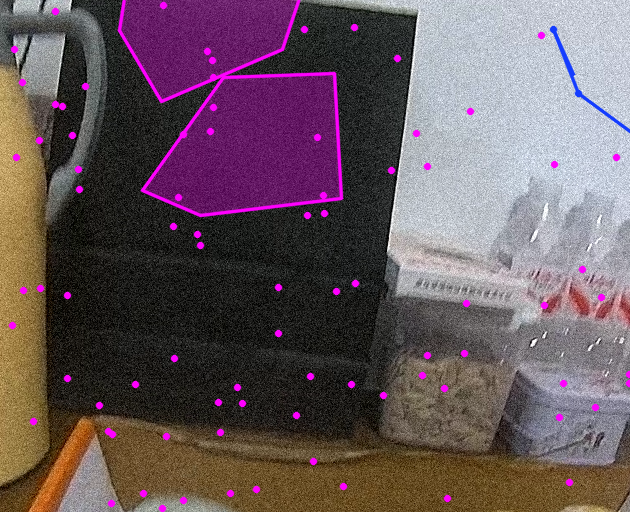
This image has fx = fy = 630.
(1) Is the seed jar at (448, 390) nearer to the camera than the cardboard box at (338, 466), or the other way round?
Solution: the cardboard box
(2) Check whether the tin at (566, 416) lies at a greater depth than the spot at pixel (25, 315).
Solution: yes
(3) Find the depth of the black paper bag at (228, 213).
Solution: 17.7 inches
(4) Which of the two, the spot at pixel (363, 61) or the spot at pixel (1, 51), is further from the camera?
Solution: the spot at pixel (363, 61)
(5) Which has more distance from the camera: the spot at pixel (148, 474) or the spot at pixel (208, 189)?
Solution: the spot at pixel (208, 189)
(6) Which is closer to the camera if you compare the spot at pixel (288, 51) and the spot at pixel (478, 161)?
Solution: the spot at pixel (288, 51)
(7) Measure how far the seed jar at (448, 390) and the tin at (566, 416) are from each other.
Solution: 4.3 inches
